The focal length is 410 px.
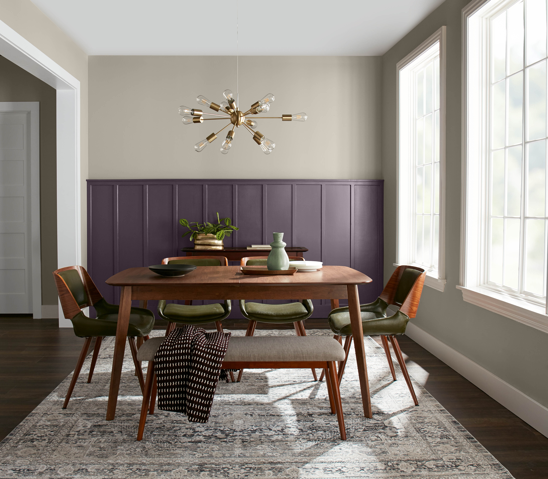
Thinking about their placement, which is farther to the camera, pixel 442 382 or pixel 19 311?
pixel 19 311

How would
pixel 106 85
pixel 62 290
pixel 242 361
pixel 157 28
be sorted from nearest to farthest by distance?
pixel 242 361, pixel 62 290, pixel 157 28, pixel 106 85

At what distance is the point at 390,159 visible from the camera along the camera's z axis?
479cm

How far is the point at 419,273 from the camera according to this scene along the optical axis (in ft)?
9.23

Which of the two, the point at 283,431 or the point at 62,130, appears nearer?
the point at 283,431

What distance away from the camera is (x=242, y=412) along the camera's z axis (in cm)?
251

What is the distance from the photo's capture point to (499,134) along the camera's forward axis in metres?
2.99

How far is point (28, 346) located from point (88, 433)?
198 cm

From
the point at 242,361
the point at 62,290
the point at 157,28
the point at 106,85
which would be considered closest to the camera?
the point at 242,361

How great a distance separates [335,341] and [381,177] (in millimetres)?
3163

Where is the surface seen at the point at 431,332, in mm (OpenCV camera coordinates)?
(1468, 869, 3838)

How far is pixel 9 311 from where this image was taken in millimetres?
4980

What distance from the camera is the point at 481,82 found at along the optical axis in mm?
3133

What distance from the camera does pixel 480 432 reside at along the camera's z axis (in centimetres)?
230

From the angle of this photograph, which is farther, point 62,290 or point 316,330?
point 316,330

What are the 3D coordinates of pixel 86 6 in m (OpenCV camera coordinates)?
(-1.71, -2.12, 3.74)

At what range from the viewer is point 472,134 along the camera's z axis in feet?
10.3

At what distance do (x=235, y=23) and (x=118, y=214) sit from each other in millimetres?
2504

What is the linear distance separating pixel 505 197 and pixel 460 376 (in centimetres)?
139

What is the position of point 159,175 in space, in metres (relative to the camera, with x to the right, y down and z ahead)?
(-1.39, -0.78, 4.98)

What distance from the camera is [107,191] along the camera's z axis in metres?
4.91

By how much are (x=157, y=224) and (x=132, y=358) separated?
207 cm

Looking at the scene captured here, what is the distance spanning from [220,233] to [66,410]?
2.51 meters
